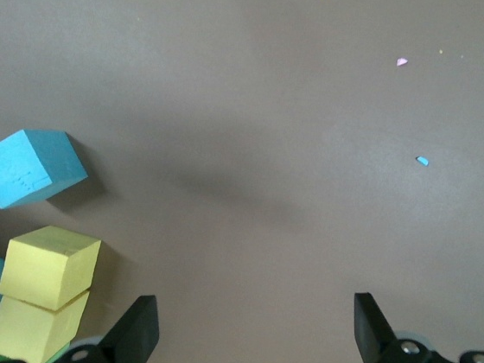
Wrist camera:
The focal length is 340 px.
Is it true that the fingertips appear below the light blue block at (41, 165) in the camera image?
Yes.
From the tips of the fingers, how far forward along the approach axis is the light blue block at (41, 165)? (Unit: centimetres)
Depth-wise, along the approach, the light blue block at (41, 165) lies in front of the fingers by 17.0 centimeters.
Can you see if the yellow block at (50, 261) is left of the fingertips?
yes
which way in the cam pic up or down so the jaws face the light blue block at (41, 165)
To point right at the light blue block at (41, 165), the image-frame shift for the gripper is up.
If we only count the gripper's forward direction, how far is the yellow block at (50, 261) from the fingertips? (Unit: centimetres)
Counting only the direction the gripper points, the yellow block at (50, 261) is ahead of the jaw tips by 16.7 centimeters.
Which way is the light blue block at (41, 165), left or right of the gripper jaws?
Horizontally, the light blue block at (41, 165) is offset from the gripper to the left.
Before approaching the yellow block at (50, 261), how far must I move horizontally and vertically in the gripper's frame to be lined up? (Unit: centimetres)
The sideways and vertical offset from the gripper's axis to the yellow block at (50, 261) is 21.7 centimeters left and 4.6 centimeters down.
